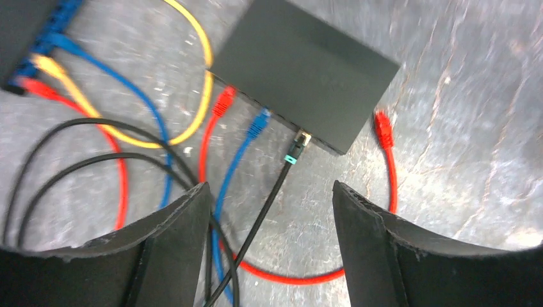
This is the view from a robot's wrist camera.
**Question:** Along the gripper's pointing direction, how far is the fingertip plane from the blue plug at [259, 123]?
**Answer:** 11.7 cm

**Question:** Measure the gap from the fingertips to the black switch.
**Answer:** 15.5 cm

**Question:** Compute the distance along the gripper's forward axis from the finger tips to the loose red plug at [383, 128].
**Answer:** 11.0 cm

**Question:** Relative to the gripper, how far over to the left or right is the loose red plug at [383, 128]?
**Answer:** right by 10.7 cm

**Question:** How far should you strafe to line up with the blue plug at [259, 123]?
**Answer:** left by 1.4 cm

